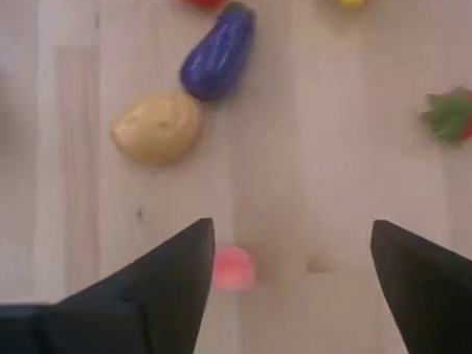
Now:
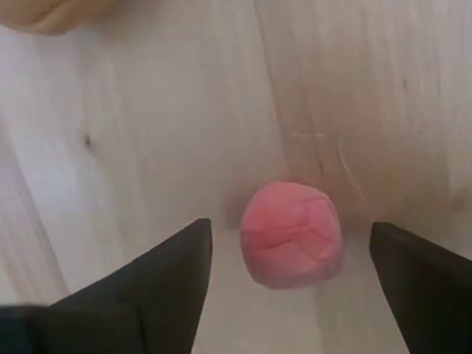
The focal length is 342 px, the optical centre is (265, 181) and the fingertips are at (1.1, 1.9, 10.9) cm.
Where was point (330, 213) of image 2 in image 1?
[249, 261]
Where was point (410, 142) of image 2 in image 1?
[292, 232]
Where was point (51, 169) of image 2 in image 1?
[116, 223]
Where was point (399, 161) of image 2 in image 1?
[287, 239]
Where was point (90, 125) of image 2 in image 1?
[143, 207]
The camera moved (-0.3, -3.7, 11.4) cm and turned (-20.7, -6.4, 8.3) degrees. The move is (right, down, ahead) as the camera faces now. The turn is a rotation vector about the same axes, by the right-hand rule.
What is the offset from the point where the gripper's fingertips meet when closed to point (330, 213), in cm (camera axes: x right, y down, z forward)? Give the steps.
Match in image 1: (249, 261)
Lens distortion: small
Corrected for the turn = (249, 261) rotated by (20.7, 6.4, -8.3) degrees = (290, 135)
Shift in y = 135 - 213 = -78 px
Pixels from centre = 135 - 181 = -46 px
Depth = (focal length × move down - pixels from centre × move ahead) / shift = (342 × (-3.7) - (-46) × 11.4) / (-78) = (-1265.4 - (-524.4)) / (-78) = -741 / (-78) = 9.5 cm
Right of the camera = (x - centre x) × depth / focal length = (330 - 265) × 9.5 / 342 = 1.8 cm
Down from the camera = (y - centre y) × depth / focal length = (213 - 181) × 9.5 / 342 = 0.9 cm
From the fingertips = (right, down, depth) - fingertips = (1.8, 0.9, 9.5) - (1.1, 1.9, 10.9) = (0.7, -1.0, -1.4) cm
Is that point where the fingertips would close? maybe
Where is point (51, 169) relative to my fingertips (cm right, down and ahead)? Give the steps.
Match in image 1: (116, 223)
Lens distortion: small
Corrected for the turn = (116, 223) rotated by (20.7, 6.4, -8.3) degrees = (157, 117)
Shift in x = 157 - 51 = 106 px
Pixels from centre = 157 - 265 = -108 px
Depth = (focal length × move right - pixels from centre × move ahead) / shift = (342 × (-0.3) - (-108) × 11.4) / 106 = (-102.6 - (-1231.2)) / 106 = 1128.6 / 106 = 10.6 cm
Right of the camera = (x - centre x) × depth / focal length = (51 - 265) × 10.6 / 342 = -6.6 cm
Down from the camera = (y - centre y) × depth / focal length = (169 - 181) × 10.6 / 342 = -0.4 cm
From the fingertips = (right, down, depth) - fingertips = (-6.6, -0.4, 10.6) - (1.1, 1.9, 10.9) = (-7.7, -2.3, -0.3) cm
Is that point where the fingertips would close? no
